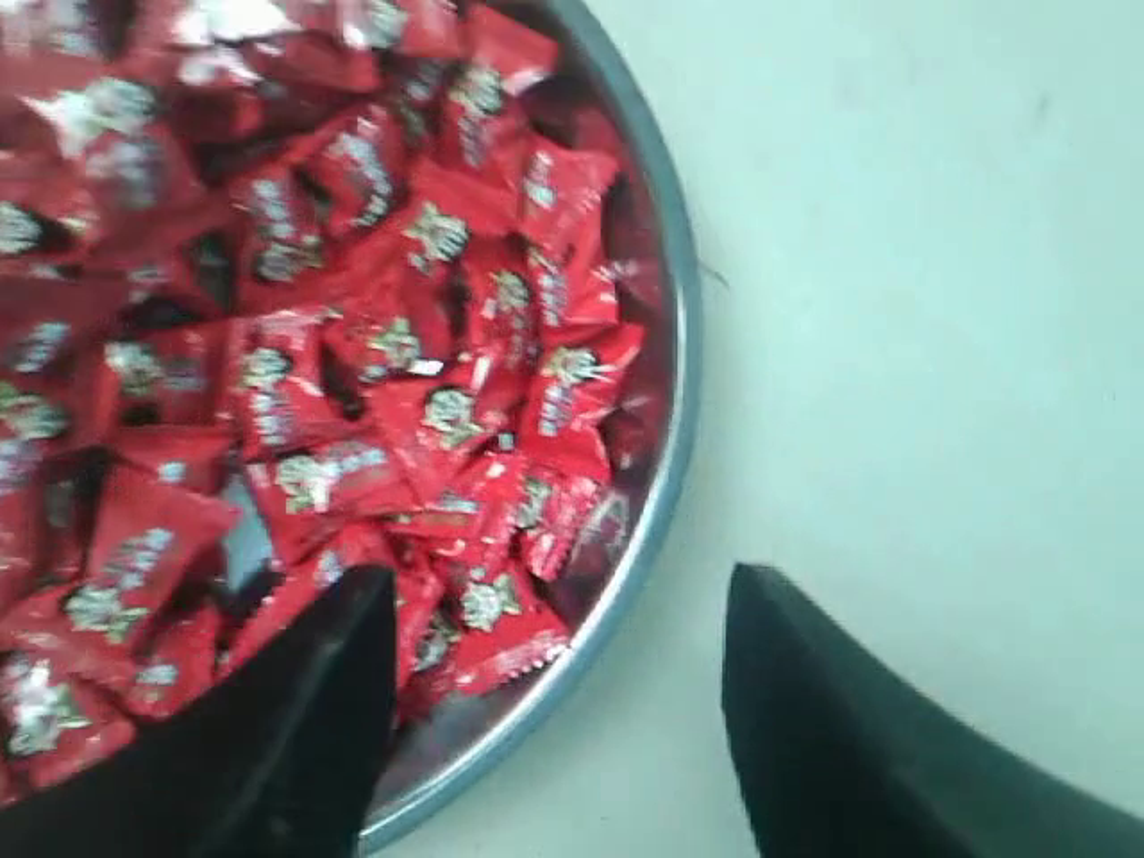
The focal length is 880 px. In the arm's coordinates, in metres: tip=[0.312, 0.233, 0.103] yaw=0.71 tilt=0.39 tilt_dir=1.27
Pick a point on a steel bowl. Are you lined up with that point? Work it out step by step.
Steel bowl: pixel (442, 755)
Spot straight below the gripper: (422, 457)
Gap right in the picture ≈ 0.000 m
Gap up in the picture ≈ -0.065 m
Picture right, in the arm's axes = (cos(yaw), sin(yaw)) = (cos(0.71), sin(0.71)) = (0.758, 0.652)
Picture up, in the arm's axes = (-sin(yaw), cos(yaw)) = (-0.652, 0.758)
Move = gap right × picture right + gap up × picture up = 0.000 × (0.758, 0.652) + (-0.065) × (-0.652, 0.758) = (0.042, -0.049) m
Target = tip + move = (0.312, 0.233) + (0.042, -0.049) = (0.354, 0.184) m
Distance to move = √(0.042² + (-0.049)²) = 0.065 m
Lined up (within 0.02 m)? 0.065 ≥ 0.02, so no
